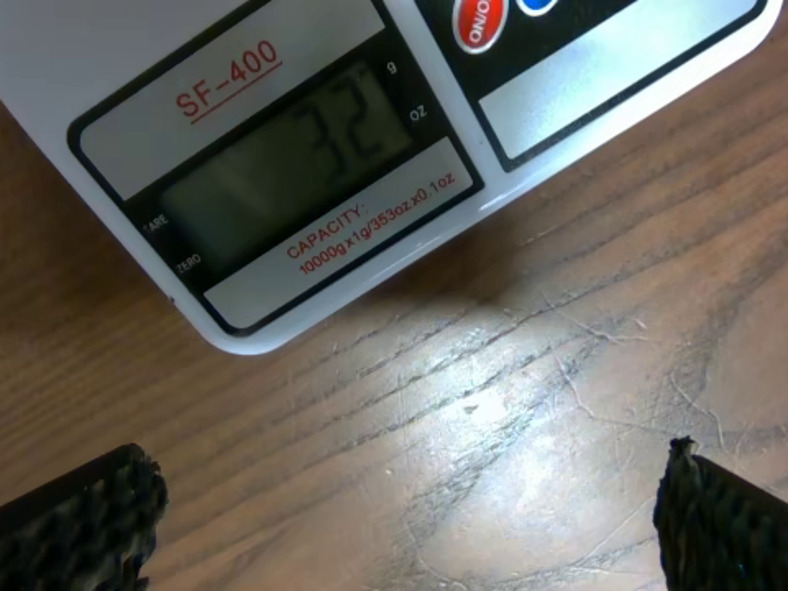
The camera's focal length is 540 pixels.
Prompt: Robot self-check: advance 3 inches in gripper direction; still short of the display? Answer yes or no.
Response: No

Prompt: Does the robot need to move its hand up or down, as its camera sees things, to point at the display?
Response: up

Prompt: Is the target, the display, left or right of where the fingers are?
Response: left

